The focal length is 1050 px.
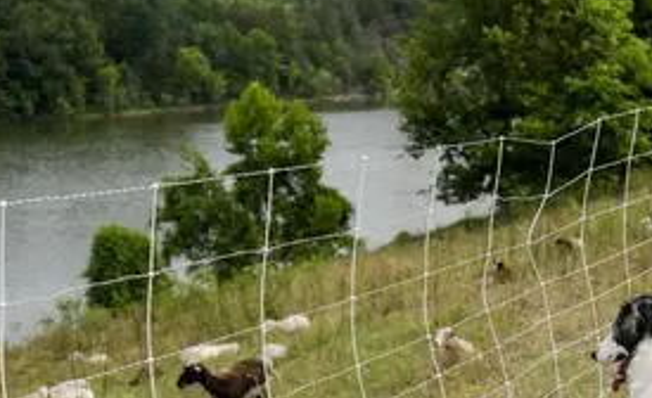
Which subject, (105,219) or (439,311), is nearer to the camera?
(439,311)

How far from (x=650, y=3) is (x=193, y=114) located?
173 ft

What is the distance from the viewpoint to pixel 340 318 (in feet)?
32.9

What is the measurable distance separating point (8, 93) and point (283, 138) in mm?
42285

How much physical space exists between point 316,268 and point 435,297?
535 centimetres

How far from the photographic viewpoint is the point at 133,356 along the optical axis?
11357 millimetres

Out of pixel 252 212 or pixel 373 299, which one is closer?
pixel 373 299

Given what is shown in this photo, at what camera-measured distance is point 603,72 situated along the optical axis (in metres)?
23.1

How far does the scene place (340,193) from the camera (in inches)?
1282

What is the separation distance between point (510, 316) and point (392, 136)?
44138 millimetres

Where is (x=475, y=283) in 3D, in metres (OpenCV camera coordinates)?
(1.42, 0.81, 9.97)

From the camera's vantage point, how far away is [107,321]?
1534cm

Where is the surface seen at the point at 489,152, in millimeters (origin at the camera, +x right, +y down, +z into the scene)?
(3870, -1076, 24989)

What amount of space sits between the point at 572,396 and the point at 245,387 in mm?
2177

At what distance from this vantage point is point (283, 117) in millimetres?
33485

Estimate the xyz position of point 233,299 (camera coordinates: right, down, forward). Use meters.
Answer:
(-1.14, 1.25, 12.87)

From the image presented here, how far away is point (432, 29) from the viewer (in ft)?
87.4

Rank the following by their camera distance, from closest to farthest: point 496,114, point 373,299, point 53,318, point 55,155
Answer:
point 373,299 → point 53,318 → point 496,114 → point 55,155

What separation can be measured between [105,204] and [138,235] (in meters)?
8.77

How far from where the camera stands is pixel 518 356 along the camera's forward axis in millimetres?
6933

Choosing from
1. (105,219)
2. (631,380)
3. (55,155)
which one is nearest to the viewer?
(631,380)

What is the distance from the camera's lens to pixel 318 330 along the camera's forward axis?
981 centimetres

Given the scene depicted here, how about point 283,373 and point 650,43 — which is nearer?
point 283,373
